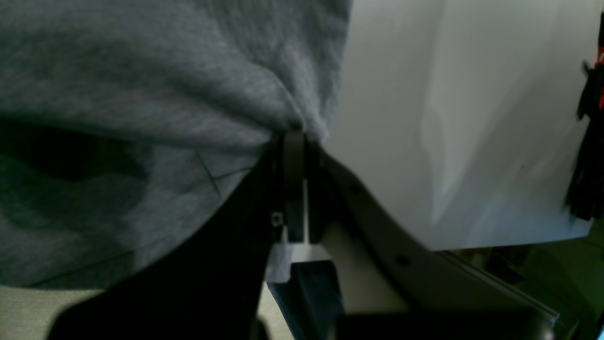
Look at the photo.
The surface at <519, 116> has a depth from the camera of 32.8 cm.
The surface at <157, 37> has a depth from the camera of 11.9 cm.
The surface at <385, 252> has a depth from the camera of 6.1 cm.
The surface at <43, 34> has a depth from the camera of 10.3 cm.
